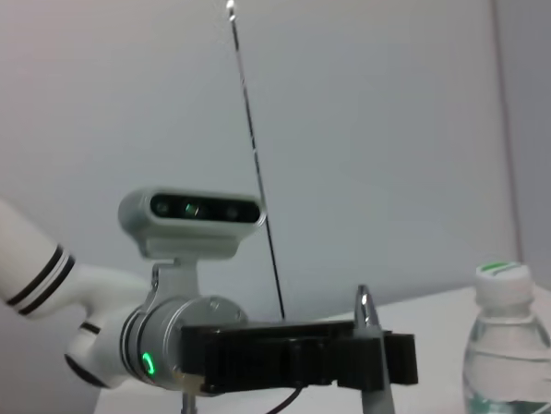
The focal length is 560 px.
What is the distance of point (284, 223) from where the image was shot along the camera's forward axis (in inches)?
30.92

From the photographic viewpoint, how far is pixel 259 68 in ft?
2.45

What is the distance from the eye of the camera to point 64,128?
2.379 ft

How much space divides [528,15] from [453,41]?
0.10 meters

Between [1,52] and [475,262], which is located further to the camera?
[475,262]

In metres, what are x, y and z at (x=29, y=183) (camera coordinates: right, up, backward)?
(-0.319, 0.031, -0.730)

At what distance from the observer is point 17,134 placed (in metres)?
0.72

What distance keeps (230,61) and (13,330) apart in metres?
0.45

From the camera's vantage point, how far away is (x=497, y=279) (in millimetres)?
324

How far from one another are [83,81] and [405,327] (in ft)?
1.69

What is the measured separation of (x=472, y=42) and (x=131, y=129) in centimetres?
47.2

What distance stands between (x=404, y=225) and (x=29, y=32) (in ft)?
1.83

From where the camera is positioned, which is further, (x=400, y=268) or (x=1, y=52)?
(x=400, y=268)

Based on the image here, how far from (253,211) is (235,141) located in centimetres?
41.0

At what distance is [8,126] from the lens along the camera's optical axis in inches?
28.19

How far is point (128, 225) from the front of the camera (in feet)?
1.14

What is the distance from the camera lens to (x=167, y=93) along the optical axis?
737 mm

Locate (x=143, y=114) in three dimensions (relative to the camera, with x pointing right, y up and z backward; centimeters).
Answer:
(-17.3, 12.2, -73.7)

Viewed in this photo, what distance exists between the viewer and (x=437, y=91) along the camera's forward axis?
0.77 metres

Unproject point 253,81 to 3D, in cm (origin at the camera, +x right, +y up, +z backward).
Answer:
(-3.0, 16.8, -75.0)
